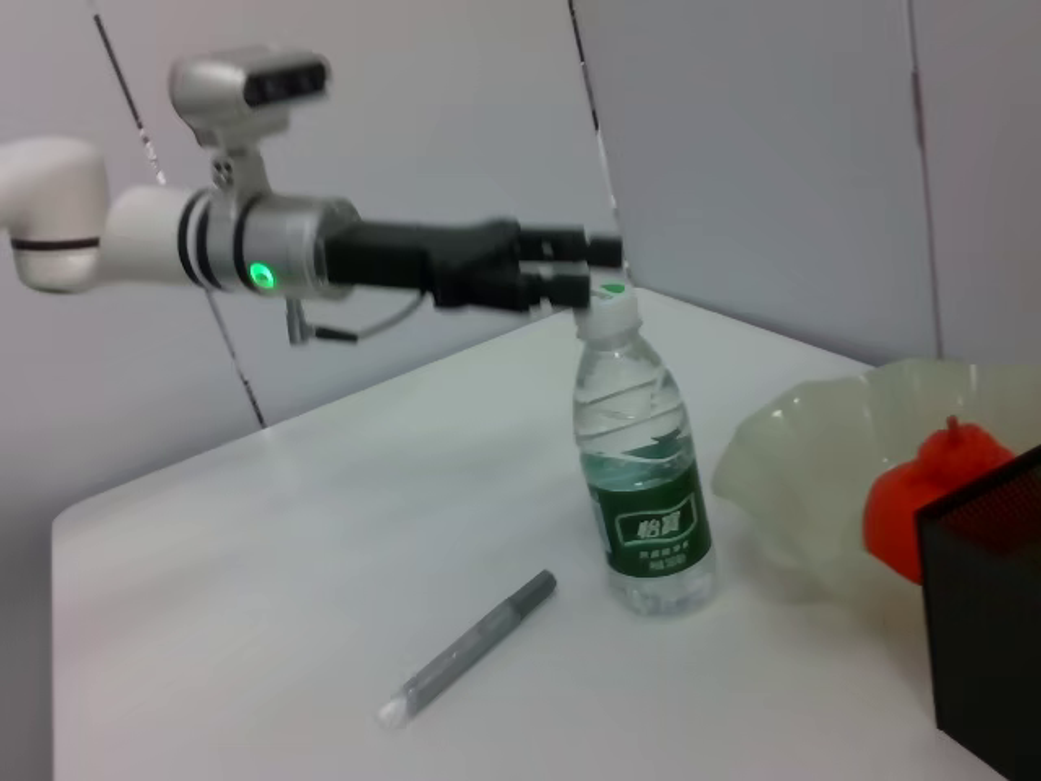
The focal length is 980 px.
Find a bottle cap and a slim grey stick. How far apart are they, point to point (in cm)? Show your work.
Bottle cap: pixel (612, 313), depth ≈ 46.7 cm
Slim grey stick: pixel (505, 619), depth ≈ 54.1 cm
Gap in the image plane ≈ 17.0 cm
Depth gap = 54.1 - 46.7 = 7.4 cm
Distance = sqrt(gap in the image plane^2 + depth gap^2) = sqrt(17.0^2 + 7.4^2) = 18.5 cm
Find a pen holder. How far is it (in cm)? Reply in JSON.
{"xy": [973, 576], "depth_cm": 35.5}
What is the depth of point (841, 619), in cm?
49.5
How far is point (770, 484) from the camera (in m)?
0.556
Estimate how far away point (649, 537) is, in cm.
50.1
